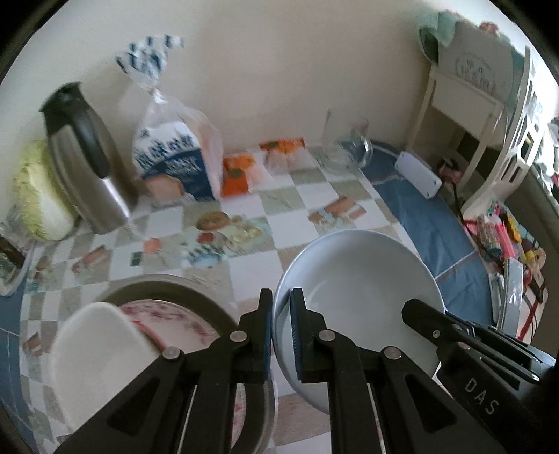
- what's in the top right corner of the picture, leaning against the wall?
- a white folding step stool or chair
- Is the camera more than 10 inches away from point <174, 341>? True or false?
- False
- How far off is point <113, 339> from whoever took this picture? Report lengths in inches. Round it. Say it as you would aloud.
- Four inches
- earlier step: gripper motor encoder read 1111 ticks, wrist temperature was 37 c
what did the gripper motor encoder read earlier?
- 1111 ticks
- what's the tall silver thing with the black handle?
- it's a metal thermos jug.
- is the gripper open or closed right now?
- it's open
